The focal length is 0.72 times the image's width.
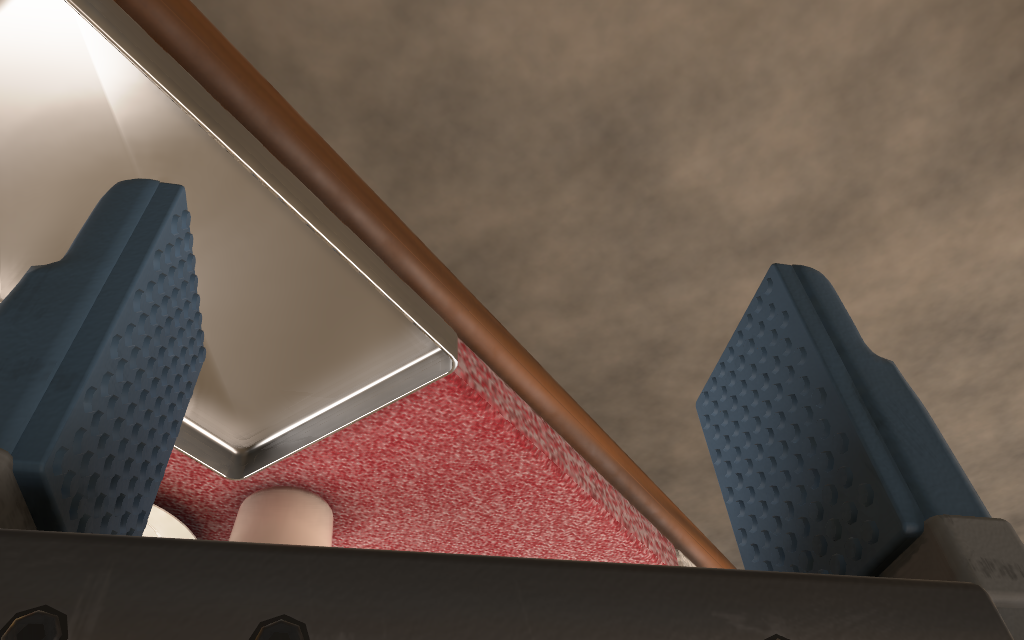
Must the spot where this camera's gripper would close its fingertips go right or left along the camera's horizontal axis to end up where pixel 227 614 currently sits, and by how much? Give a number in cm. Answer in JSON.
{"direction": "left", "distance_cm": 1.7}

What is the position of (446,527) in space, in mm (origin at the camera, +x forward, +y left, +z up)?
(804, 71, -226)

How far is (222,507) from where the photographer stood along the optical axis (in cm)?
75.7

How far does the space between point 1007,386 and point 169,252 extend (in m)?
2.214

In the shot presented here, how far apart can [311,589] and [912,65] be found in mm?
1481

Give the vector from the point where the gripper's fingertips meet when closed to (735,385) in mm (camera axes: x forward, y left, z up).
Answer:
(4, -47, -14)

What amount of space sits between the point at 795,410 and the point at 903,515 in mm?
27

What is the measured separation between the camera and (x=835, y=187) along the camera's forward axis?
1.441 meters

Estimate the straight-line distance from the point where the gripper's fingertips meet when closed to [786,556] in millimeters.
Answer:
64

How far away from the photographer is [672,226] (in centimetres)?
148.5

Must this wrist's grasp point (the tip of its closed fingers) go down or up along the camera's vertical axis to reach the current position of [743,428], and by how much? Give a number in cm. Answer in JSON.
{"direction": "down", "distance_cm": 2.1}

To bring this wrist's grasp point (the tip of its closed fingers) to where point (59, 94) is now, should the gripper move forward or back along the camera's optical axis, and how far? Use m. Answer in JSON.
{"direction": "forward", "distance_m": 0.316}

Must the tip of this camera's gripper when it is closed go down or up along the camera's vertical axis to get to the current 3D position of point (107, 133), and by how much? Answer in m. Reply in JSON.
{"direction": "up", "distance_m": 0.116}

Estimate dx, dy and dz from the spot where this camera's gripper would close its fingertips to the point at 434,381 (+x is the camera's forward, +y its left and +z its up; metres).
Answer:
(0.462, 0.056, -0.051)

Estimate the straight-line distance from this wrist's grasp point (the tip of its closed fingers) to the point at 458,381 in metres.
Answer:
0.524

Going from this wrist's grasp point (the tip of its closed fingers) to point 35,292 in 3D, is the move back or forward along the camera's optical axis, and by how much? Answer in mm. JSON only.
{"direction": "back", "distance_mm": 43}

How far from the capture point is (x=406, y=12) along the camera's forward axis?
1.173 meters

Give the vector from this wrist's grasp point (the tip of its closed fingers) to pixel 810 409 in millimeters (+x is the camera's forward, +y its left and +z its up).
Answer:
(-21, -50, -15)

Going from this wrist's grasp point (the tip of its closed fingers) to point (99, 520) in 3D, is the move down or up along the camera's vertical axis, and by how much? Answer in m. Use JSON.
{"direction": "down", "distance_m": 0.026}

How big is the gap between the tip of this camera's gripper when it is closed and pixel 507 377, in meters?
0.606
